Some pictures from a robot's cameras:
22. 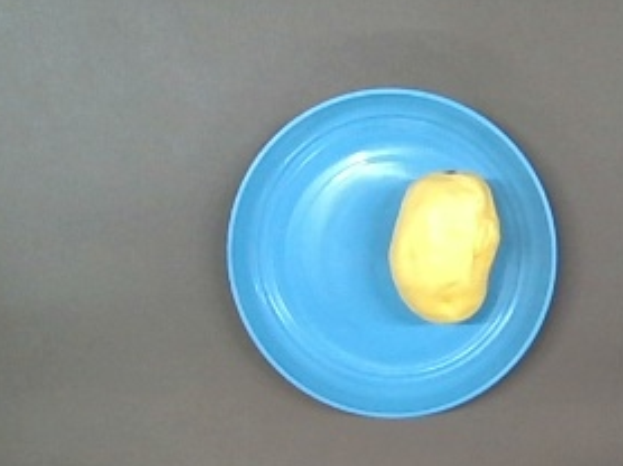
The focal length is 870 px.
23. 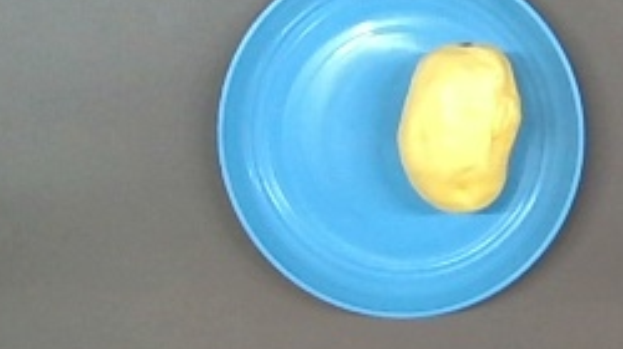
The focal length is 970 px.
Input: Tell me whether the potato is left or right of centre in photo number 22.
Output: right
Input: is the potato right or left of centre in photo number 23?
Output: right
